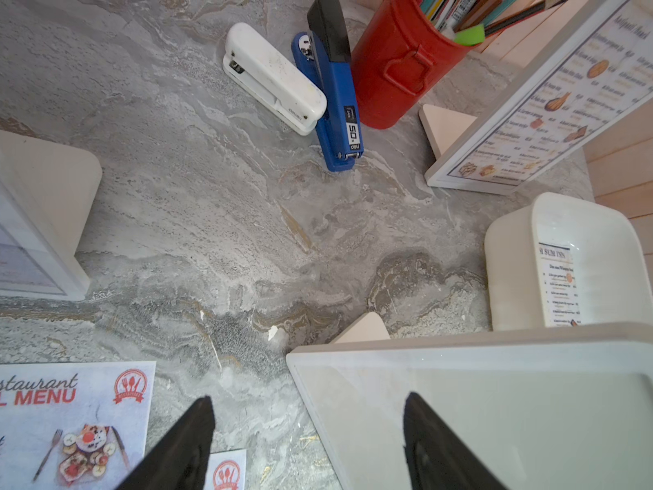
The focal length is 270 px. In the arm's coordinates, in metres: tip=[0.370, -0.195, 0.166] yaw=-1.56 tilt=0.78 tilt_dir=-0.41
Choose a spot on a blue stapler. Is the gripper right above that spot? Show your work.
Blue stapler: pixel (336, 110)
Where the gripper would land: (241, 355)
Offset right in the image ≈ 0.072 m
Offset up in the image ≈ 0.209 m
Image right, in the arm's axes = (cos(yaw), sin(yaw)) = (cos(-1.56), sin(-1.56)) = (0.011, -1.000)
Image up, in the arm's axes = (-sin(yaw), cos(yaw)) = (1.000, 0.011)
Move = offset right * image right + offset up * image up = 0.072 * (0.011, -1.000) + 0.209 * (1.000, 0.011) = (0.210, -0.070) m
Target = tip + move = (0.370, -0.195) + (0.210, -0.070) = (0.580, -0.265) m
Distance to move = sqrt(0.210^2 + (-0.070)^2) = 0.221 m
Lined up (within 0.02 m)? 0.221 >= 0.02, so no
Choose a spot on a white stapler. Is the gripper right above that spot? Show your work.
White stapler: pixel (275, 81)
Where the gripper would land: (241, 355)
Offset right in the image ≈ 0.012 m
Offset up in the image ≈ 0.223 m
Image right, in the arm's axes = (cos(yaw), sin(yaw)) = (cos(-1.56), sin(-1.56)) = (0.011, -1.000)
Image up, in the arm's axes = (-sin(yaw), cos(yaw)) = (1.000, 0.011)
Move = offset right * image right + offset up * image up = 0.012 * (0.011, -1.000) + 0.223 * (1.000, 0.011) = (0.223, -0.010) m
Target = tip + move = (0.370, -0.195) + (0.223, -0.010) = (0.593, -0.205) m
Distance to move = sqrt(0.223^2 + (-0.010)^2) = 0.223 m
Lined up (within 0.02 m)? 0.223 >= 0.02, so no
